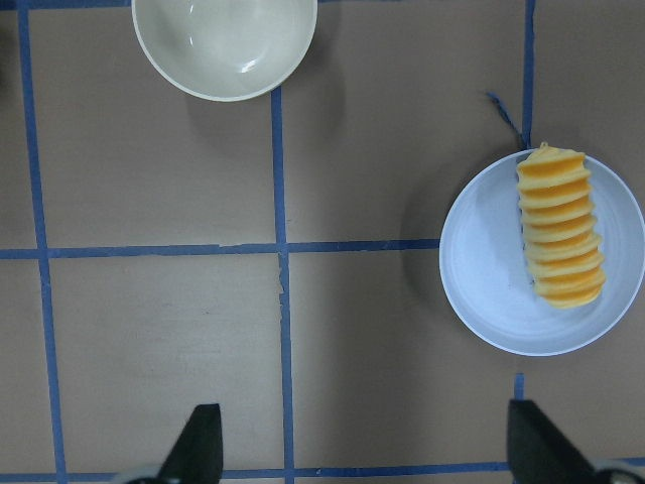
What planar nudge makes the fingers point straight at the bread near (559, 228)? [mm] Leave out the unit. Use signs: + is left and down. -194, -42
Am I, at my fingertips, closer than 600 millimetres to the plate near (484, 272)? yep
How far back from the lens is the bread near (559, 228)? [mm] Leave out the unit. 416
